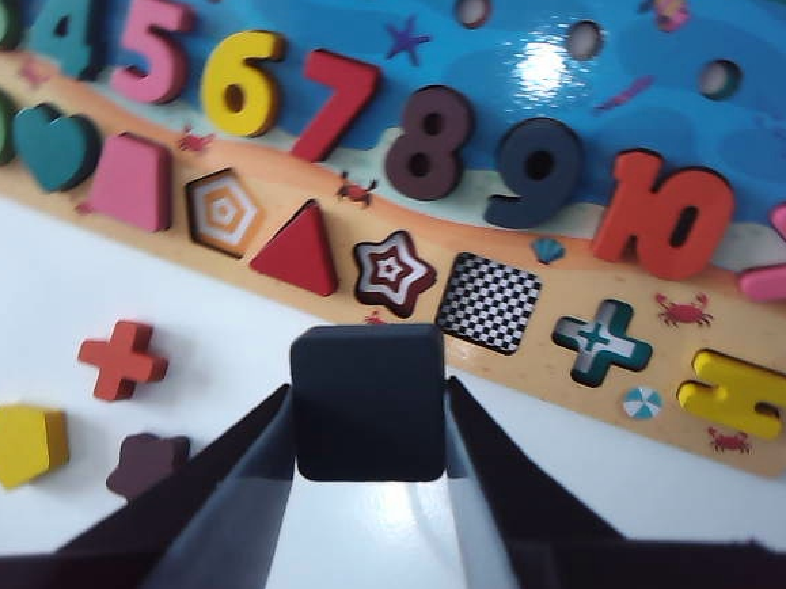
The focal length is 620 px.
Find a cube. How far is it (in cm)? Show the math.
Pixel: (368, 403)
Opposite edges: (368, 325), (368, 481)
Size in the image = 481 − 325 = 156 px
True size ≈ 3.2 cm
Distance = focal length × true size / size in the image = 620 × 3.2 / 156 = 12.7 cm
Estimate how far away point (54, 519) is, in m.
0.269
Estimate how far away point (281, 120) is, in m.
0.233
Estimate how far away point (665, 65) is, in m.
0.204
